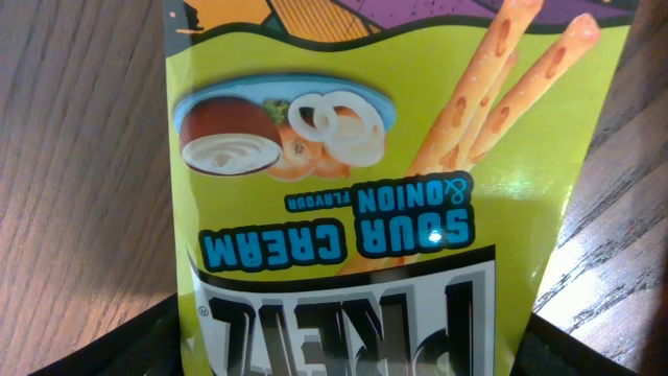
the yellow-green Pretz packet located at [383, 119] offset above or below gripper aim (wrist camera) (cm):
up by 6
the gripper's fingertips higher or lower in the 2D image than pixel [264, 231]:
lower
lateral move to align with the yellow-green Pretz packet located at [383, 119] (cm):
right by 1
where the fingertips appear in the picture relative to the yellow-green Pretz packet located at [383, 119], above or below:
below
